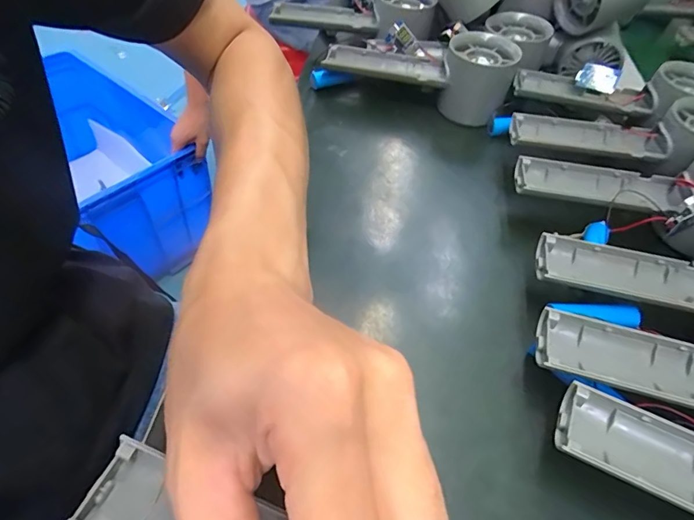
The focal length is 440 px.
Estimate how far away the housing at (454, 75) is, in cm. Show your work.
Endpoints: (333, 45), (494, 113)
Real span ≈ 15.5 cm
Apparent span = √((494 - 333)² + (113 - 45)²) = 175 px
Depth = focal length · real span / apparent span = 440 · 15.5 / 175 = 39.0 cm
